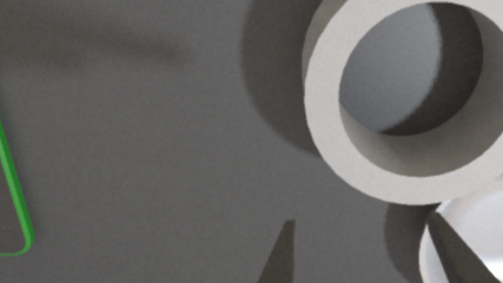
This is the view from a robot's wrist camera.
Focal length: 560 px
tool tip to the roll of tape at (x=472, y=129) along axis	11 cm
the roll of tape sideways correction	Right 6 cm
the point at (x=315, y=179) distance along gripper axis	14 cm
